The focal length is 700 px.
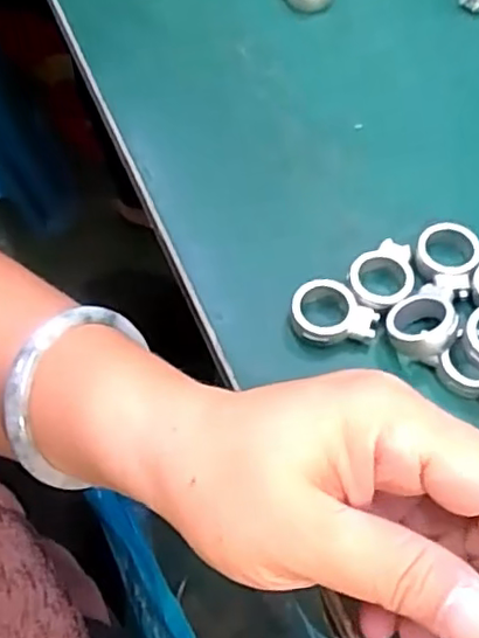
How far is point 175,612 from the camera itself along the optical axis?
33.0 cm

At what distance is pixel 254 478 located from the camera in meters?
0.18

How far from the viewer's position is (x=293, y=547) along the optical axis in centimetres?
17.9

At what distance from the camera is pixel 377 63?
0.36 metres

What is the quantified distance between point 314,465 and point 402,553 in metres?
0.03

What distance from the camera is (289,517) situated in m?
0.18

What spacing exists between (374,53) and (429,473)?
0.831ft

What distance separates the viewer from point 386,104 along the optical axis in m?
0.34

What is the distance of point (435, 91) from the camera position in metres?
0.35

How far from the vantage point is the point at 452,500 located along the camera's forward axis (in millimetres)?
180

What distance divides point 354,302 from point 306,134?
99 millimetres

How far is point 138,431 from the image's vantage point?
0.21m

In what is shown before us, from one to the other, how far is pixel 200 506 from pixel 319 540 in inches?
1.33

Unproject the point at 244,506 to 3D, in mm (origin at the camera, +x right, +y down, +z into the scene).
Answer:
(1, 50, 183)

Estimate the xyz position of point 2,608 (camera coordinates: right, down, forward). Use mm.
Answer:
(-75, 92, 216)

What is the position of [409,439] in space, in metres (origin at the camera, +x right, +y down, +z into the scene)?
(0.044, 0.032, 0.180)

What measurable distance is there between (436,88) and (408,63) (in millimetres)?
21
